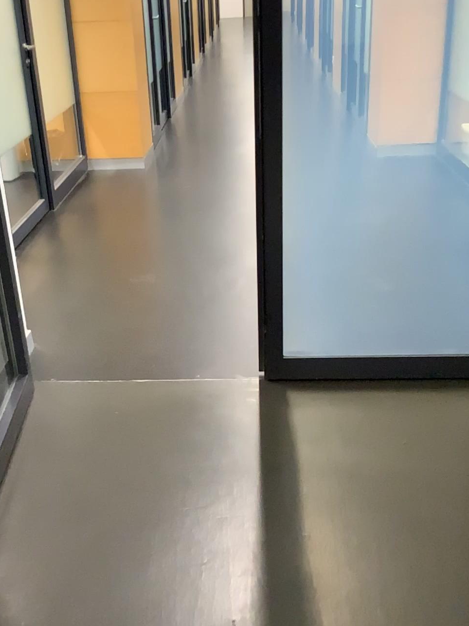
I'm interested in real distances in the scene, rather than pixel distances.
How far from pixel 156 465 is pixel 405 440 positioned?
792mm

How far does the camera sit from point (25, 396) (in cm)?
268

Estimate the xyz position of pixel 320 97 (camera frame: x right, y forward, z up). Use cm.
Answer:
(27, 243, 67)

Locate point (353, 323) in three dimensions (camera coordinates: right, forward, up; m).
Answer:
(0.42, 2.75, -0.04)

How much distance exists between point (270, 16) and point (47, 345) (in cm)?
157

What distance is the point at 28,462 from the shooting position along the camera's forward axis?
2402mm

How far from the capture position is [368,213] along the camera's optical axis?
258 cm

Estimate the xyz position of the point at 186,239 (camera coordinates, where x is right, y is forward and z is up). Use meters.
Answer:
(-0.27, 4.36, 0.41)

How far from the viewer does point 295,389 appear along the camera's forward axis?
2.77 metres

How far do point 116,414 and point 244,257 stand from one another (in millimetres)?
1612

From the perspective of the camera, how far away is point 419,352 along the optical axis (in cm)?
282

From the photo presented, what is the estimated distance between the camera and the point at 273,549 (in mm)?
2021

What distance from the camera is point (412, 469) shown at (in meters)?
2.34

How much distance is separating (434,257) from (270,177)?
62 centimetres

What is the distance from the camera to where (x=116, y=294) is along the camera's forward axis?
3.64 metres

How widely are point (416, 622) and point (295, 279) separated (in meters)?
1.21

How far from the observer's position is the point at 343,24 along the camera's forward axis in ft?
7.69
